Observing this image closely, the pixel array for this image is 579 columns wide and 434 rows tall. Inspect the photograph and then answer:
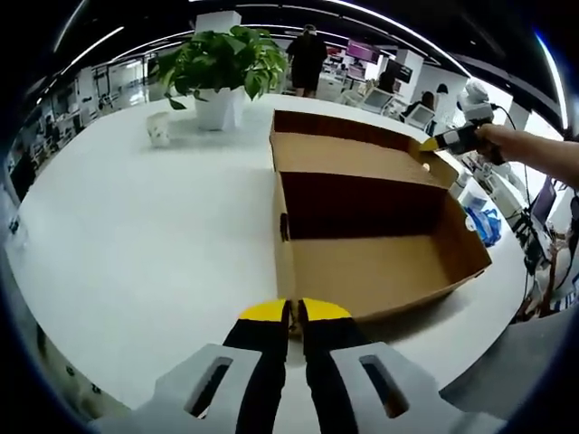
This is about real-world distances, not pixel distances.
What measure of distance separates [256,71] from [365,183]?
43.3 cm

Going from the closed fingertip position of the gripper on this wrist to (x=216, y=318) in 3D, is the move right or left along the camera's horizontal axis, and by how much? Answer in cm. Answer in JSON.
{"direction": "left", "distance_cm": 8.2}

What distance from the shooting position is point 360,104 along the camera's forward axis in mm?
2164

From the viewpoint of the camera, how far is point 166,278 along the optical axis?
18.7 centimetres

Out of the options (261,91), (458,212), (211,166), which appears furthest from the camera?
(261,91)

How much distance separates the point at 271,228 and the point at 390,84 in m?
2.641

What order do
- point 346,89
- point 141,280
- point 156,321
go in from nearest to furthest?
point 156,321 → point 141,280 → point 346,89

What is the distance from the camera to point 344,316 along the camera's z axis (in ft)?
0.278

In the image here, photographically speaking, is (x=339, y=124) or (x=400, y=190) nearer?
(x=400, y=190)

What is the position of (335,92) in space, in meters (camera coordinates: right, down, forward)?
(0.642, -2.014, 2.615)

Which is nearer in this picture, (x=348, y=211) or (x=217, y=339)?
(x=217, y=339)

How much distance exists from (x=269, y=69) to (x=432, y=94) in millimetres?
3116

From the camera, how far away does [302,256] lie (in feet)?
0.737

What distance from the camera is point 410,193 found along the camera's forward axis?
0.239 metres

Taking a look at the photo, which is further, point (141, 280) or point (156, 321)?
point (141, 280)

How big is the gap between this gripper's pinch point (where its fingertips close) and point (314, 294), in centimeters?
8.1

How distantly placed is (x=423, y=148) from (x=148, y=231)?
50.2 cm

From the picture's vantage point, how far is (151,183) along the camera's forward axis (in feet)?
0.963

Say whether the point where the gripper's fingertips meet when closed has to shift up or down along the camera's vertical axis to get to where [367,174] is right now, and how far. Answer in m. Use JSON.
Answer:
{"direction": "up", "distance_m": 0.107}

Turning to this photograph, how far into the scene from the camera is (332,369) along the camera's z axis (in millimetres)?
50

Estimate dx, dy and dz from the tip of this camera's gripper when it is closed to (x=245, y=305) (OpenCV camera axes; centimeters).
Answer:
(-5.2, 4.7, 6.4)

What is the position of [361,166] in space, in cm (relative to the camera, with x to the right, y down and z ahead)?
(9.3, -7.0, 25.5)

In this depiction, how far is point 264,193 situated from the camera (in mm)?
315

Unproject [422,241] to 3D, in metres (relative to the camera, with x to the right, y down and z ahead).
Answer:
(0.207, 0.042, 0.263)

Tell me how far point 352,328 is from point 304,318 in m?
0.026

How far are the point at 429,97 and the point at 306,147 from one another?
3.205m

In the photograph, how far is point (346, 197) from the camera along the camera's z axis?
0.232 metres
